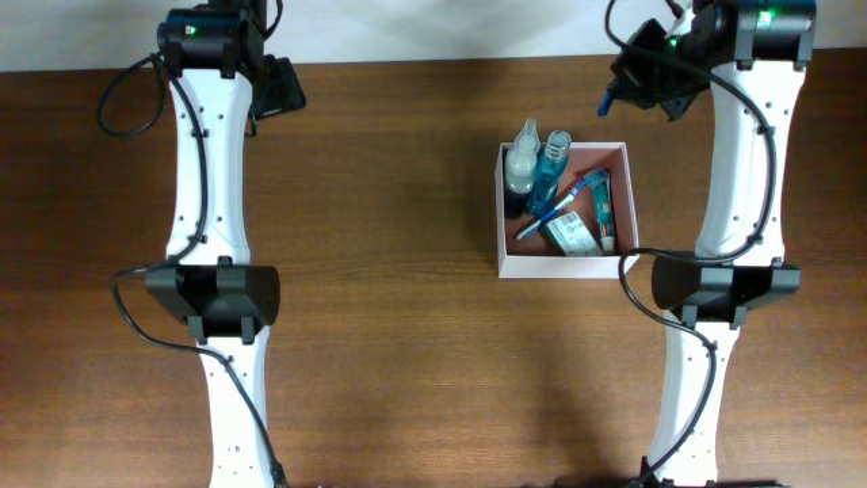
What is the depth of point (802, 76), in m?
0.532
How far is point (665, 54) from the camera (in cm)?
66.2
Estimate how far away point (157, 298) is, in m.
0.568
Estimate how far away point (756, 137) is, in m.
0.538
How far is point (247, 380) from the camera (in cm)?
63.7
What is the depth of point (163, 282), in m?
0.552
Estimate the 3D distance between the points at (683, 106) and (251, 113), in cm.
50.7
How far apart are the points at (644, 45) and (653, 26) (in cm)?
2.6
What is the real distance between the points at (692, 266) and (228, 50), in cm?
47.0
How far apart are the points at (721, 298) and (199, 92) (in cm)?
53.9
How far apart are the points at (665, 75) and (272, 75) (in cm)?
45.4
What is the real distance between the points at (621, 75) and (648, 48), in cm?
4.0
